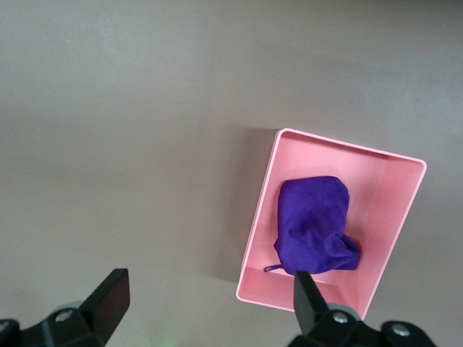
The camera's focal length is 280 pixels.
In which direction, left or right, would the purple cloth at x=312, y=243 travel across the frame if it were taken away from the middle?
=> right
Starting from the middle of the photo, should the arm slide left or right to touch the purple cloth at x=312, y=243?
=> right
With the gripper at the image centre, which of its sides is more likely to bump the pink bin at x=381, y=180, left or right?
=> right
If the camera swivels sideways, in which direction, right or left, is the pink bin at x=381, y=180 lost before it is ever centred?
=> left
